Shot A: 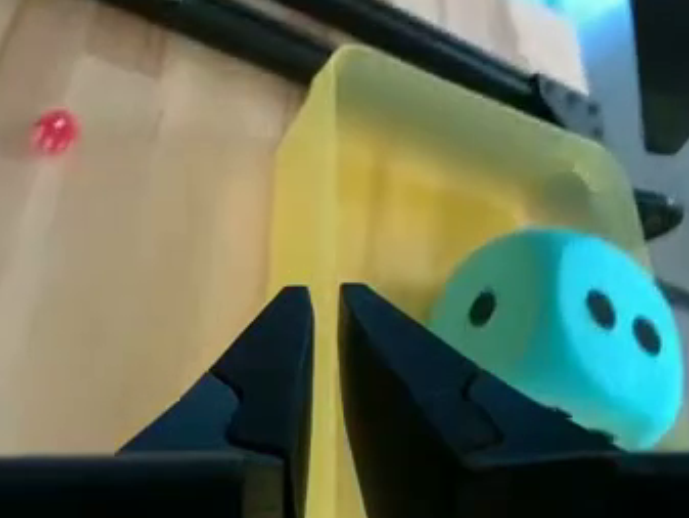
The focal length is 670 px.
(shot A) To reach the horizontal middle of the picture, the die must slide left.
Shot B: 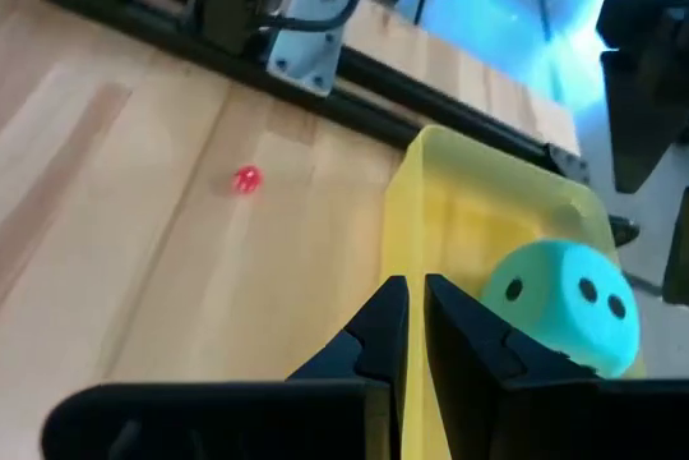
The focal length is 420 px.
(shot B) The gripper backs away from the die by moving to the left.
